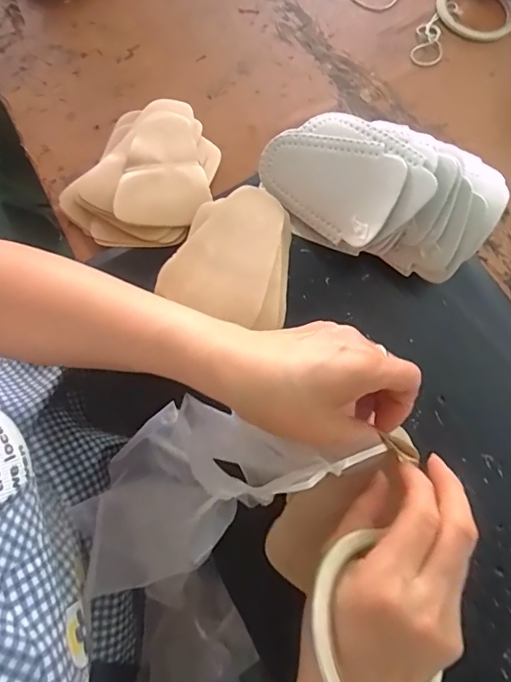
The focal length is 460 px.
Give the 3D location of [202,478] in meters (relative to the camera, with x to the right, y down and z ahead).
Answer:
(-0.033, 0.078, 0.321)

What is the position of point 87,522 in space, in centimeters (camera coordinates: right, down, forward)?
(-13.1, 12.9, 40.4)

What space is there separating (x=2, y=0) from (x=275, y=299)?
0.479 meters

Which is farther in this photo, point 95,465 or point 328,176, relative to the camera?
point 95,465

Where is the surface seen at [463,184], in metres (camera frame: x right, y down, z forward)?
(0.168, -0.130, 0.356)

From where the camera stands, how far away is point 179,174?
0.402m

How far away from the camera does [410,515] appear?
0.292m

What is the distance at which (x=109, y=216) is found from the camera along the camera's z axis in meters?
0.395

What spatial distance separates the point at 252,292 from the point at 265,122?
0.673ft

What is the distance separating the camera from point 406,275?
398mm

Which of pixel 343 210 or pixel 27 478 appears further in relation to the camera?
pixel 343 210

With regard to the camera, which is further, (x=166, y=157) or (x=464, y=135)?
(x=464, y=135)

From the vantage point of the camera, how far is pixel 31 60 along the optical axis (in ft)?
1.459

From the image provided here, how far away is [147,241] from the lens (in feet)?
1.314

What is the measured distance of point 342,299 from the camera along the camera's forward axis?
404mm

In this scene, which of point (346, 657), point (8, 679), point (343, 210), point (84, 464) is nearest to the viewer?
point (8, 679)

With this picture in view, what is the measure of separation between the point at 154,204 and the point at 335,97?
23.5cm

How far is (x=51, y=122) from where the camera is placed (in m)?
0.441

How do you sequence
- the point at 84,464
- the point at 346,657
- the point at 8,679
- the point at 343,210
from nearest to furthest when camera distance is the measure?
1. the point at 8,679
2. the point at 346,657
3. the point at 343,210
4. the point at 84,464

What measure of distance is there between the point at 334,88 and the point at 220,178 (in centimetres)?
17.0

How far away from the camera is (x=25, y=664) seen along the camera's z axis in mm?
258

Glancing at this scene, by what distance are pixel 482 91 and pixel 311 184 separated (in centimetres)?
25.5

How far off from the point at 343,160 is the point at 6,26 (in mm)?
420
